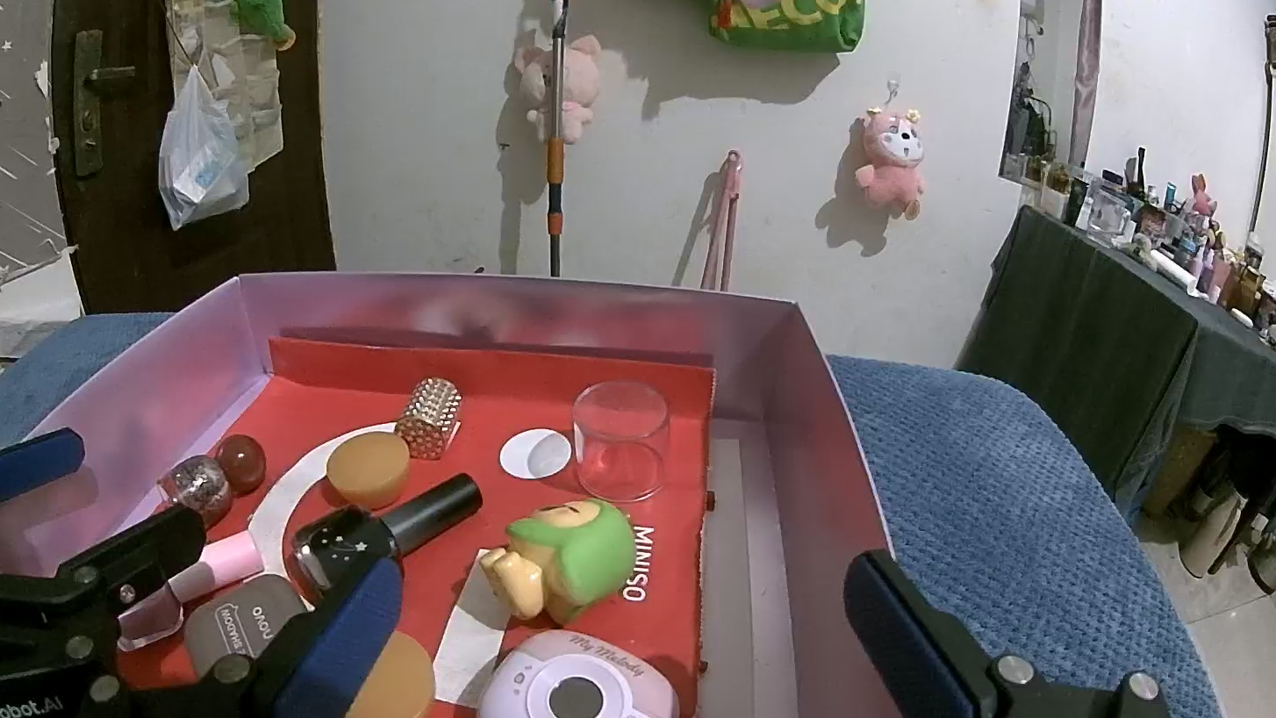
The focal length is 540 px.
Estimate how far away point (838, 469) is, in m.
0.15
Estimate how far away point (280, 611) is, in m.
0.14
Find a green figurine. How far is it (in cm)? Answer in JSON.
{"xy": [568, 554], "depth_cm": 15.0}
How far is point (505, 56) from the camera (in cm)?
102.9
